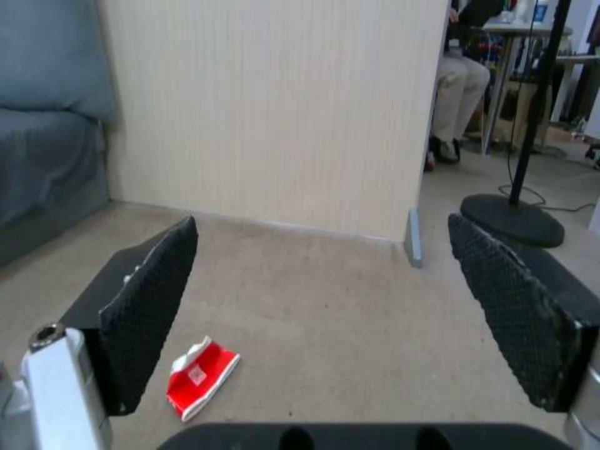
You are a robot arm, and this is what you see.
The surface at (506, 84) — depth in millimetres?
2592
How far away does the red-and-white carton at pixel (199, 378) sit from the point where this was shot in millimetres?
612
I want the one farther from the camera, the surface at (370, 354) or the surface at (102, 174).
surface at (102, 174)
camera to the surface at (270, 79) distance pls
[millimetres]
1052
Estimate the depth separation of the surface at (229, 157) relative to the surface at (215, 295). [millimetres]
301
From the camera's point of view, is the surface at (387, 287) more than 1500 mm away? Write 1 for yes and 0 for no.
0
